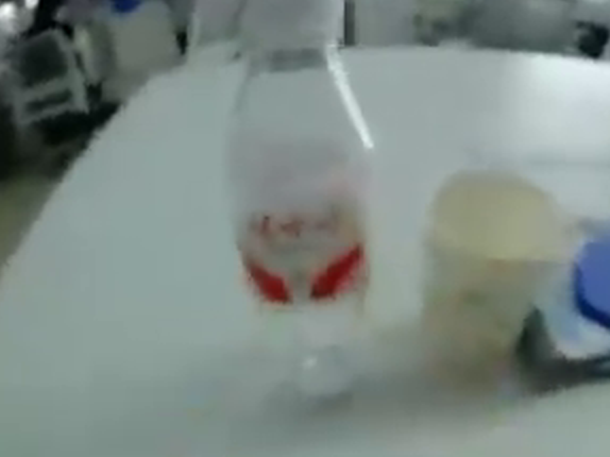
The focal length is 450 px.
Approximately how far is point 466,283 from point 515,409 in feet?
0.236

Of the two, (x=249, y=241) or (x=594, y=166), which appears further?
(x=594, y=166)

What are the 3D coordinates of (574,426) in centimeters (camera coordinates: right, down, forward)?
(12.7, 9.1, 17.0)

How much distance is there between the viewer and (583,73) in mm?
785

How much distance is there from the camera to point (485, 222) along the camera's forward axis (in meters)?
0.181

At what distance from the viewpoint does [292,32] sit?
0.142 m

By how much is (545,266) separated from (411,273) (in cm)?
11.5

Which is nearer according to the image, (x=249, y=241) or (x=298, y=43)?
(x=298, y=43)

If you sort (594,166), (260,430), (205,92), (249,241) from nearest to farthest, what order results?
(249,241)
(260,430)
(594,166)
(205,92)

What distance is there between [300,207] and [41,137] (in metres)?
2.990

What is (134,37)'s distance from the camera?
3075mm

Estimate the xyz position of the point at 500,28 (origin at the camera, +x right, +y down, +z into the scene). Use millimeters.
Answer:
(928, -1059, 1987)

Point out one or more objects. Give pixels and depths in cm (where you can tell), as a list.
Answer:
- pale cup [489, 266]: 16.7 cm
- clear water bottle [298, 202]

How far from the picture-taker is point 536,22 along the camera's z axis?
200.0 centimetres

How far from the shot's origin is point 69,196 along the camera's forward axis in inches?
17.24

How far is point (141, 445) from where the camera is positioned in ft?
0.627

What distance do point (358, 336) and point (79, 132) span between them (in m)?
2.815

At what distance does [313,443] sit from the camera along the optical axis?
0.606 feet
